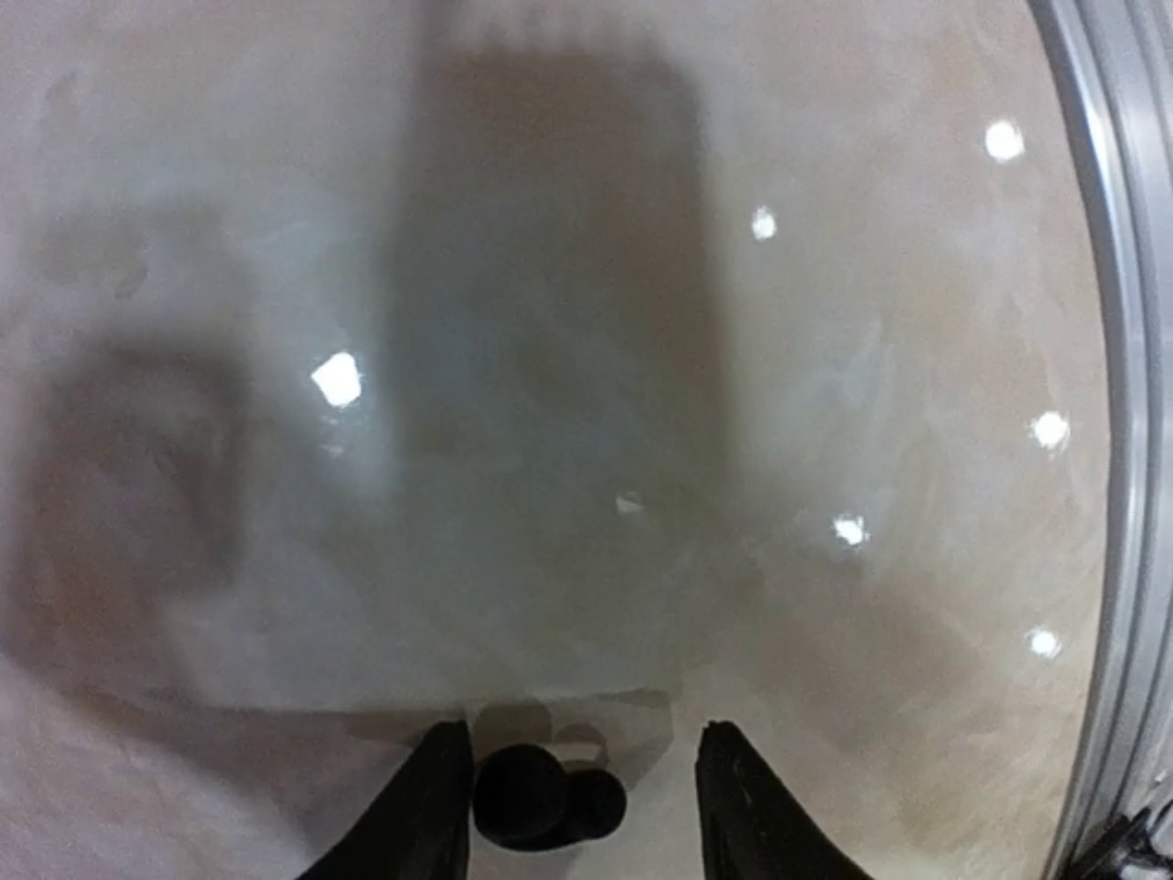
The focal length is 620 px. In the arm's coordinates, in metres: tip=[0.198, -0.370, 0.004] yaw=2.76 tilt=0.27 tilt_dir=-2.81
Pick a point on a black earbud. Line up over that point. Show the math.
Black earbud: pixel (525, 798)
Spot straight below the gripper: (575, 726)
Error right in the picture ≈ -0.010 m
Error up in the picture ≈ -0.007 m
Picture right, in the arm's axes = (cos(yaw), sin(yaw)) = (cos(2.76), sin(2.76)) = (-0.928, 0.372)
Picture up, in the arm's axes = (-sin(yaw), cos(yaw)) = (-0.372, -0.928)
Move = error right · picture right + error up · picture up = -0.010 · (-0.928, 0.372) + (-0.007) · (-0.372, -0.928) = (0.012, 0.003) m
New position = tip + move = (0.198, -0.370) + (0.012, 0.003) = (0.210, -0.367) m
Distance to move = √(0.012² + 0.003²) = 0.012 m
Lined up already (within 0.02 m)? 0.012 < 0.02, so yes
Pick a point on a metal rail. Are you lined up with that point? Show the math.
Metal rail: pixel (1122, 367)
Spot straight below the gripper: (575, 726)
Error right in the picture ≈ 0.136 m
Error up in the picture ≈ 0.062 m
Picture right, in the arm's axes = (cos(yaw), sin(yaw)) = (cos(2.76), sin(2.76)) = (-0.928, 0.372)
Picture up, in the arm's axes = (-sin(yaw), cos(yaw)) = (-0.372, -0.928)
Move = error right · picture right + error up · picture up = 0.136 · (-0.928, 0.372) + 0.062 · (-0.372, -0.928) = (-0.149, -0.007) m
New position = tip + move = (0.198, -0.370) + (-0.149, -0.007) = (0.049, -0.377) m
Distance to move = √((-0.149)² + (-0.007)²) = 0.149 m
Lined up (within 0.02 m)? 0.149 ≥ 0.02, so no
